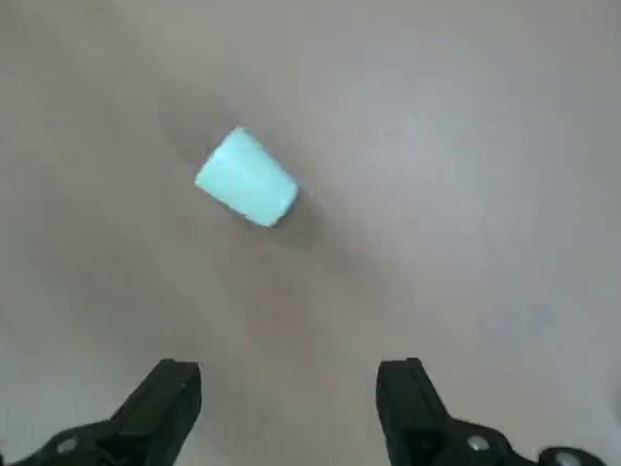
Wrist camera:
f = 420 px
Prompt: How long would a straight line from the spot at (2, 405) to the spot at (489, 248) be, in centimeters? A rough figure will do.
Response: Estimated: 63 centimeters.

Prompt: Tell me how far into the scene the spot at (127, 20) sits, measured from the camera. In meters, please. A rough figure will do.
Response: 0.44 meters or so.

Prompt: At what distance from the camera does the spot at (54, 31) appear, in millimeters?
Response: 451 millimeters or so.

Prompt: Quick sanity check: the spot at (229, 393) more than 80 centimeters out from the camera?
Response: no

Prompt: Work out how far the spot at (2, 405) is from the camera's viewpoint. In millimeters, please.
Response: Around 542 millimeters.

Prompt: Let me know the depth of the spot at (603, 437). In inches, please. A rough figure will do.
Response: Somewhere near 18 inches.

